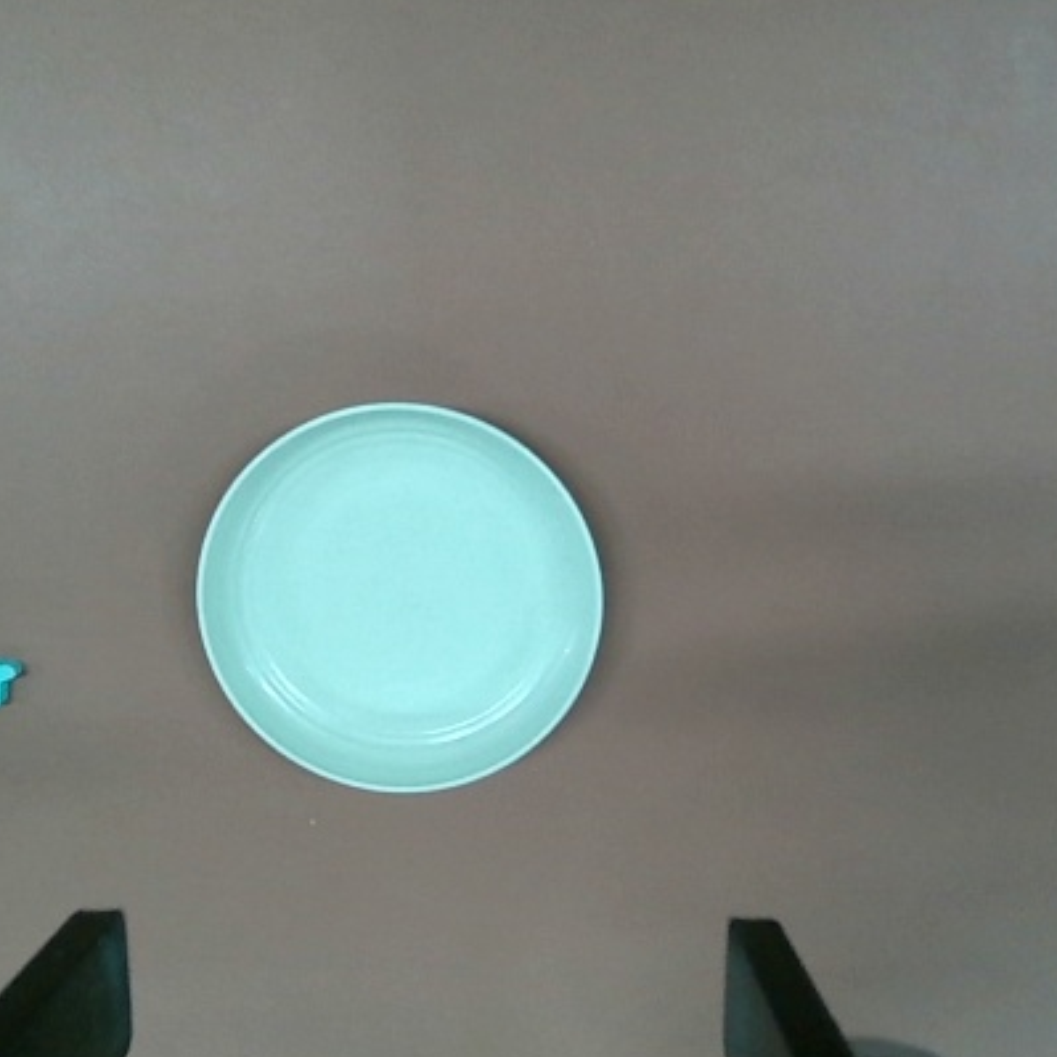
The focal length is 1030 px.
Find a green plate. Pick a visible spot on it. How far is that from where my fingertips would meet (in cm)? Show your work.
Where the fingertips would meet: at (437, 941), depth ≈ 16.4 cm
Green plate: at (398, 597), depth ≈ 52.2 cm
Ahead = object depth − fingertip depth = 52.2 − 16.4 = 35.8 cm
Right of the fingertips ≈ -4.3 cm
Down from the fingertips ≈ -4.5 cm
Total distance = √(ahead² + right² + down²) = √(35.8² + (-4.3)² + (-4.5)²) = 36.3 cm
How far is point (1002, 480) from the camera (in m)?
0.51
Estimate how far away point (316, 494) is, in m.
0.51
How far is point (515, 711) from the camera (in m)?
0.53
